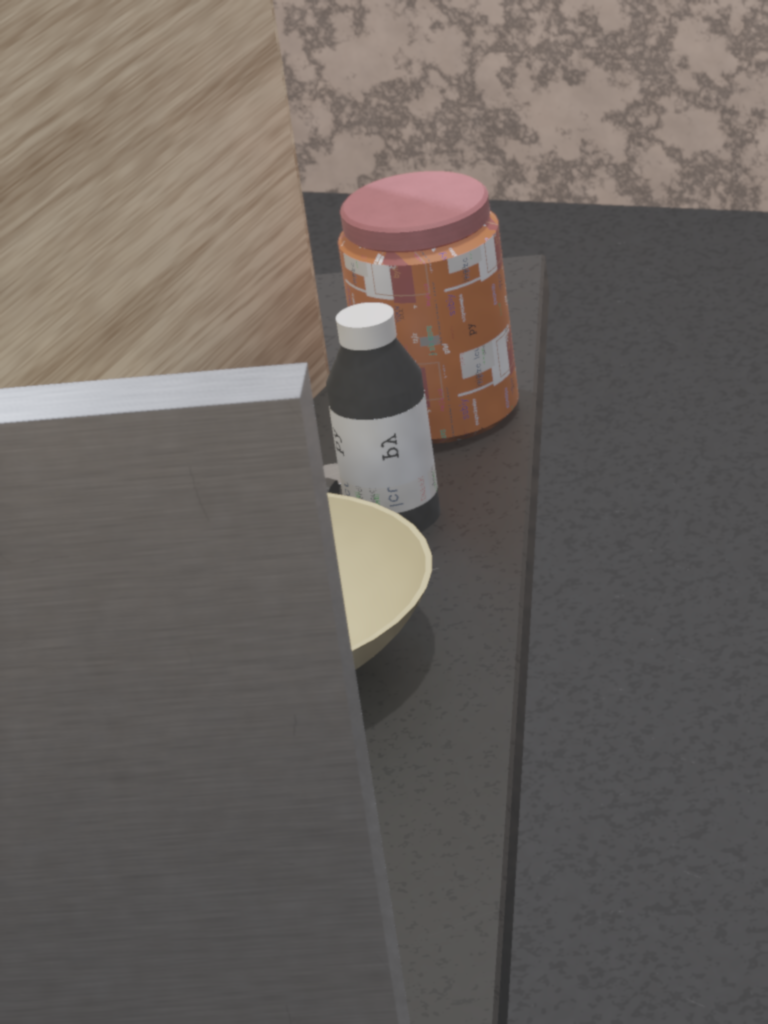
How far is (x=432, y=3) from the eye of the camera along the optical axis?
4.052 metres

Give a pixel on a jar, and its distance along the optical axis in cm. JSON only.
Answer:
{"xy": [437, 291], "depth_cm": 162.6}

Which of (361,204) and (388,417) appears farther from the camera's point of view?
(361,204)

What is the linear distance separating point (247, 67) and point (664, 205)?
8.110 ft

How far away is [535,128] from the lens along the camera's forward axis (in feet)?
13.393

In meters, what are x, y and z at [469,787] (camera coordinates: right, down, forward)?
(0.039, 0.126, 1.365)

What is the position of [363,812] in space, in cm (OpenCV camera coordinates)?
(-0.6, 8.1, 80.6)

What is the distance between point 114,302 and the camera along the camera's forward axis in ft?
5.041

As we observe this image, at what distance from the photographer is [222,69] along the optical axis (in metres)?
1.613

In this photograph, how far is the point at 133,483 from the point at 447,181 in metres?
0.924

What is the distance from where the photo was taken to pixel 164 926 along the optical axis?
829 mm

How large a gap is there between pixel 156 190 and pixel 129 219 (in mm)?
30

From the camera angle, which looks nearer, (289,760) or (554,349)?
(289,760)

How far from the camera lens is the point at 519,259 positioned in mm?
1888

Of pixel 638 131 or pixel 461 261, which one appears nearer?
pixel 461 261

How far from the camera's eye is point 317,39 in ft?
13.619

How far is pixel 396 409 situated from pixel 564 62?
2537 millimetres

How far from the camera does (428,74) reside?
4108mm
